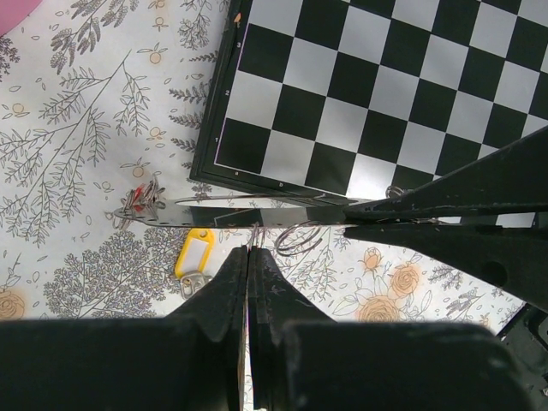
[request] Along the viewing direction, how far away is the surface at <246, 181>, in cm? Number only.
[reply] 28.1
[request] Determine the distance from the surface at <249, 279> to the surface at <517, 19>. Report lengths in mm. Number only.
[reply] 345
